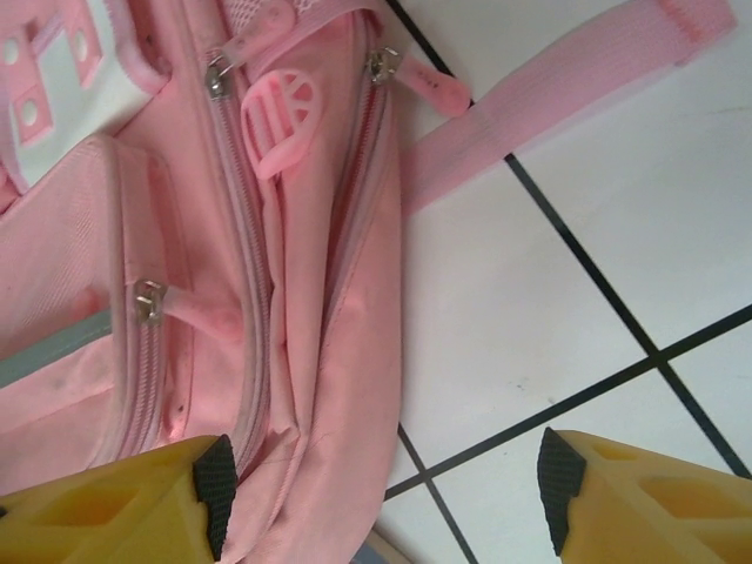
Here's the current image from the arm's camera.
quick check: the pink strap left or right of the tool tip
Right.
Estimate depth: the pink strap.
16.5 cm.
